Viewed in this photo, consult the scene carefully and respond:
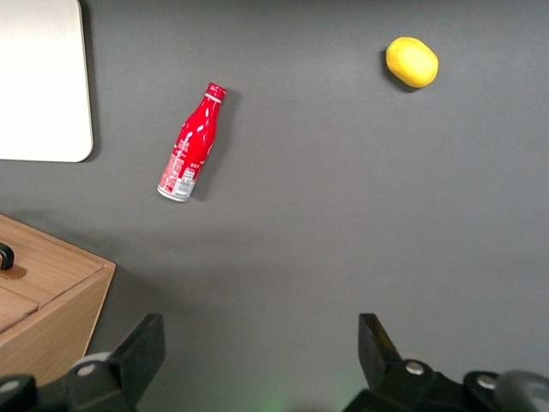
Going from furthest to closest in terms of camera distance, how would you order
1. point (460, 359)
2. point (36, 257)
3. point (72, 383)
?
point (460, 359), point (36, 257), point (72, 383)

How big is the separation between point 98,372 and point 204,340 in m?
0.562

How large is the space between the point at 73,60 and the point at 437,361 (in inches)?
32.08

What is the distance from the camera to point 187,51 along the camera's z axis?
0.513 metres

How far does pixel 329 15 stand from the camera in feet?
1.612

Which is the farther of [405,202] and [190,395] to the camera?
[190,395]

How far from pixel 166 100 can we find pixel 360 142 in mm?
317

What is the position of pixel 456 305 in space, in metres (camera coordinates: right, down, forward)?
(0.319, 0.176, 0.586)

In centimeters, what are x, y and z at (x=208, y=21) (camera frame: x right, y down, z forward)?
(-10.7, -28.5, 50.3)

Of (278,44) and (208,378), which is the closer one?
(278,44)

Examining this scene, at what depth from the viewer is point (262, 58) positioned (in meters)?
0.509

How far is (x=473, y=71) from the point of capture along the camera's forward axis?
49.7 cm

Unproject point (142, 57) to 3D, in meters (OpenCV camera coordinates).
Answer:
(-0.213, -0.235, 0.516)

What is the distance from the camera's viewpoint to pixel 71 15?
50.4 centimetres

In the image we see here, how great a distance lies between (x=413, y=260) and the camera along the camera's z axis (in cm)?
56.9

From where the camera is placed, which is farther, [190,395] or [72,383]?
[190,395]

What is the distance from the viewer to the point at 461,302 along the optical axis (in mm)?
584

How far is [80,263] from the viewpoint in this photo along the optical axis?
1.742 ft

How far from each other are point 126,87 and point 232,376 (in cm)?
54.8

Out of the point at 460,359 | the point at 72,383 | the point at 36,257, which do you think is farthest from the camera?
the point at 460,359

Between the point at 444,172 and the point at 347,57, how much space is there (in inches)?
9.45

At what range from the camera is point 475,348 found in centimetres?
60.3

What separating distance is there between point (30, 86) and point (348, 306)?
0.647 meters
